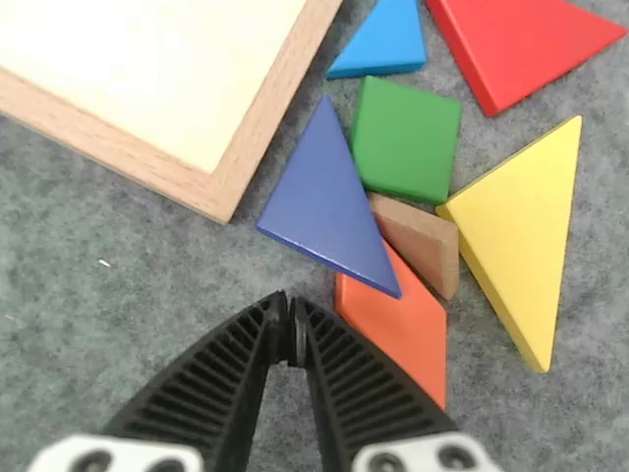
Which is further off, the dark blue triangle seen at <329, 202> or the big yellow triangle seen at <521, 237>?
the big yellow triangle
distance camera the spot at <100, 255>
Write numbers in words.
thirteen centimetres
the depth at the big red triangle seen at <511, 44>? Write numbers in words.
sixteen centimetres
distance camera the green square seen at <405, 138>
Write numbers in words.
fifteen centimetres
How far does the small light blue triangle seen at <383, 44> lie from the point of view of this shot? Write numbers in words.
fifteen centimetres
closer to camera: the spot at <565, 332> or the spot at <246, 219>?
the spot at <246, 219>
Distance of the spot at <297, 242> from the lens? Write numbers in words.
thirteen centimetres
